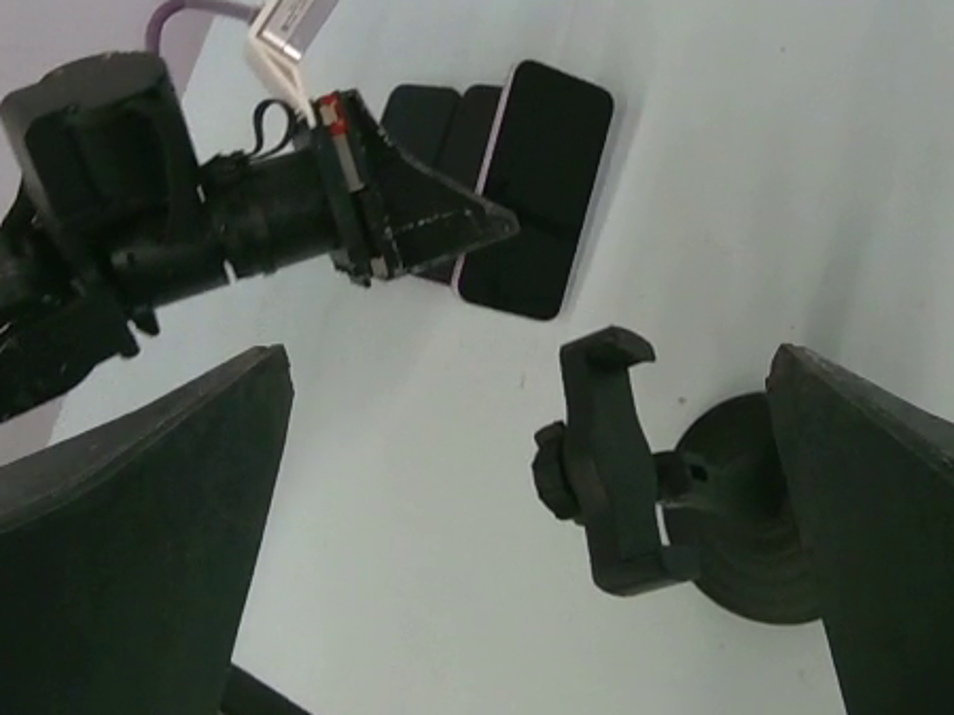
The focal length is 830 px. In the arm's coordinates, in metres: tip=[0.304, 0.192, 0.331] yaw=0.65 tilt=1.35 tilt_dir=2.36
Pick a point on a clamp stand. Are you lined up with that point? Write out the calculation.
Clamp stand: pixel (734, 546)
Spot straight below the gripper: (867, 535)
Gap right in the picture ≈ -0.062 m
Gap up in the picture ≈ -0.003 m
Picture right, in the arm's axes = (cos(yaw), sin(yaw)) = (cos(0.65), sin(0.65)) = (0.796, 0.605)
Picture up, in the arm's axes = (-sin(yaw), cos(yaw)) = (-0.605, 0.796)
Move = gap right × picture right + gap up × picture up = -0.062 × (0.796, 0.605) + (-0.003) × (-0.605, 0.796) = (-0.048, -0.040) m
Target = tip + move = (0.304, 0.192) + (-0.048, -0.040) = (0.256, 0.152) m
Length of the move = √((-0.048)² + (-0.040)²) = 0.062 m
Lined up (within 0.02 m)? 0.062 ≥ 0.02, so no
